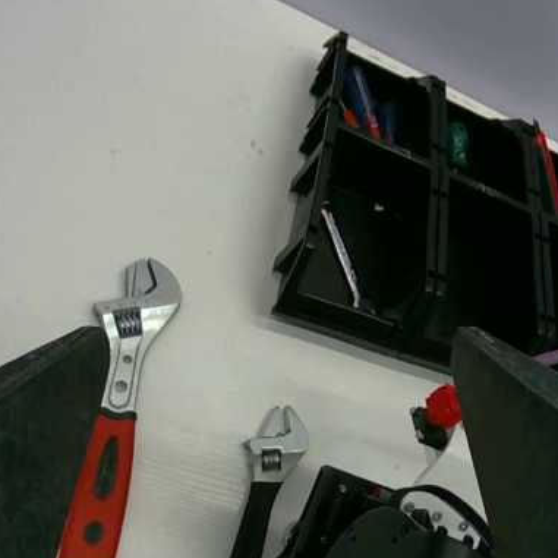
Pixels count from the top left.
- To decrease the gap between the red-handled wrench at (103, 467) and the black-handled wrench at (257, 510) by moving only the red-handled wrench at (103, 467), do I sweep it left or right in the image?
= right
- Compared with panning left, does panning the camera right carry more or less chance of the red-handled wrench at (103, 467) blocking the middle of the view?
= less
